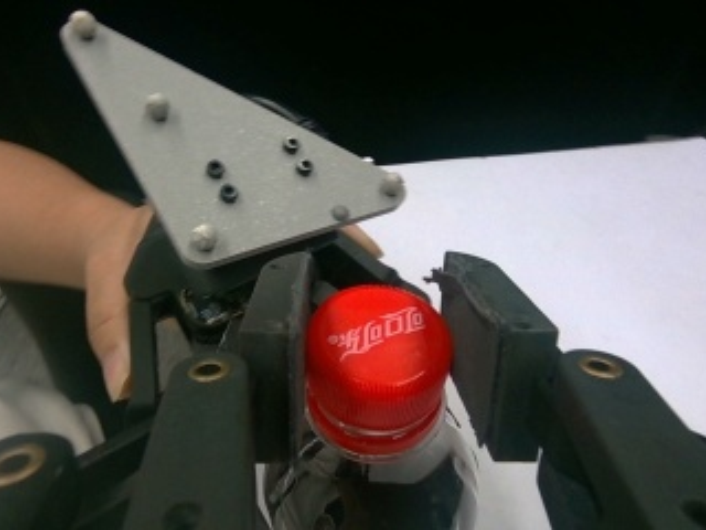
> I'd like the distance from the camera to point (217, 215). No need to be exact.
0.11 m
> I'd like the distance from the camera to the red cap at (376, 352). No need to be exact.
0.09 m
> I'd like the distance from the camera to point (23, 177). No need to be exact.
0.32 m
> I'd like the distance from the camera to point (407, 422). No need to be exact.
0.09 m
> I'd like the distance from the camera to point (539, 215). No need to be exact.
0.45 m
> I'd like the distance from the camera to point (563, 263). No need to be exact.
0.40 m
